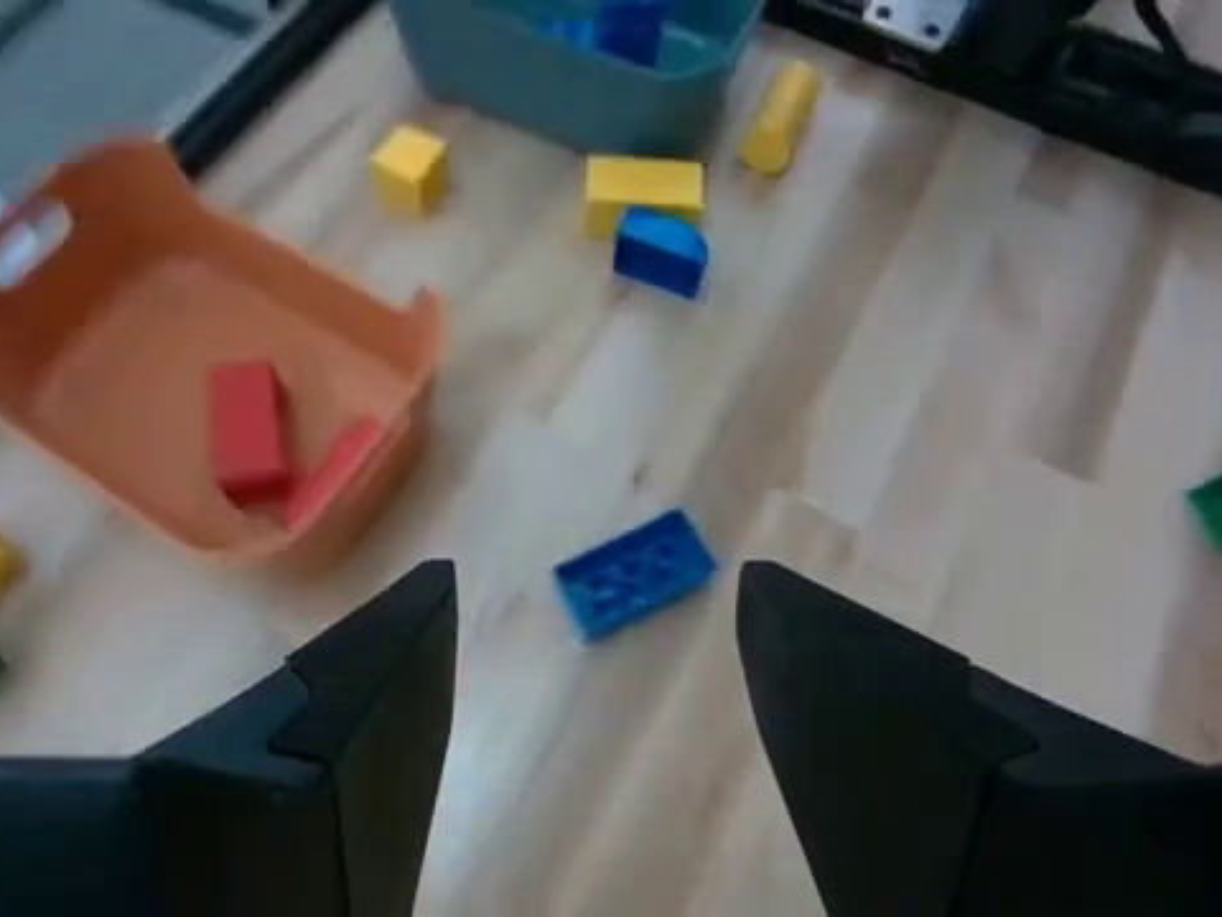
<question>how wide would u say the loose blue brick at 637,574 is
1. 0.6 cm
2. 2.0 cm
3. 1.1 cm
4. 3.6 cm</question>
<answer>4.</answer>
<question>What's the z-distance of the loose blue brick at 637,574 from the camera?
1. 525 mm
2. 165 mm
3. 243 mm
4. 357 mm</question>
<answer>4.</answer>
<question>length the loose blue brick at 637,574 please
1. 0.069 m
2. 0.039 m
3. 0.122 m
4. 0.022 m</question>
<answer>1.</answer>
